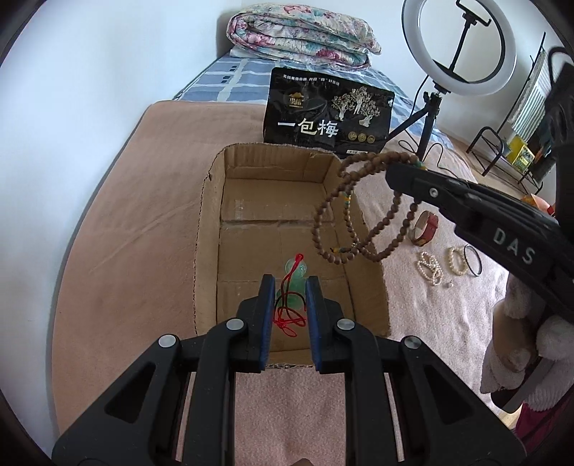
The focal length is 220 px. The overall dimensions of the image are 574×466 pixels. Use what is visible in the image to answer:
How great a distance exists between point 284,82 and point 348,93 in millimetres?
113

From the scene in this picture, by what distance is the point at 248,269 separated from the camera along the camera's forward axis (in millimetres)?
250

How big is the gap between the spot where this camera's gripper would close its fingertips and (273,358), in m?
0.092

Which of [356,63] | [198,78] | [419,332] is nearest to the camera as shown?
[419,332]

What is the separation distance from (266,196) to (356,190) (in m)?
0.157

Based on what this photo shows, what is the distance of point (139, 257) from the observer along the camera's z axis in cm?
23.3

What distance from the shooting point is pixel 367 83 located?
2.822 ft

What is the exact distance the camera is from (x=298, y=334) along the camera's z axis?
0.214 m

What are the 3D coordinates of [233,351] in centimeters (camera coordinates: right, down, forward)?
(-2.0, 4.5, 6.9)

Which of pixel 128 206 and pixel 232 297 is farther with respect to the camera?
pixel 128 206

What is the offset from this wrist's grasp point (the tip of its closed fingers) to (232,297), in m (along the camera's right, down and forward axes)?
(-0.060, 0.043, 0.097)

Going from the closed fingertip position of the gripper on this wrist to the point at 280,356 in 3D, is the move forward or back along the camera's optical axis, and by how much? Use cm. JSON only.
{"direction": "forward", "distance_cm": 4.9}

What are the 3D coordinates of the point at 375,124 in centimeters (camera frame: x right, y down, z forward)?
(16.7, -19.4, 36.7)

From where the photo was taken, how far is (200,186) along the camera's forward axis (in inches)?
12.30

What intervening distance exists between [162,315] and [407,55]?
192.4cm

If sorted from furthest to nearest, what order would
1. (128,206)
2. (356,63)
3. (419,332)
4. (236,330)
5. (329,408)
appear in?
(356,63) > (128,206) > (419,332) > (329,408) > (236,330)

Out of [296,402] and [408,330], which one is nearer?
[296,402]

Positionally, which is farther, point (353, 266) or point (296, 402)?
point (353, 266)

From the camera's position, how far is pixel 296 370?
199mm

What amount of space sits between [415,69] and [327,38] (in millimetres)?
962

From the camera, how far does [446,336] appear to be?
0.235 meters

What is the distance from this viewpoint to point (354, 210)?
0.861 feet

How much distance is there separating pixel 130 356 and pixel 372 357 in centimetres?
25.1

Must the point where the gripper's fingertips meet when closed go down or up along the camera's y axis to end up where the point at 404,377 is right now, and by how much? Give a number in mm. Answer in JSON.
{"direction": "down", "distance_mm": 16}

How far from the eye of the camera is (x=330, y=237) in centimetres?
29.3

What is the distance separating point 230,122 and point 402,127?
1.232 feet

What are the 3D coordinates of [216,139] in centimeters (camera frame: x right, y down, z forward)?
(-13.6, -16.5, 38.3)
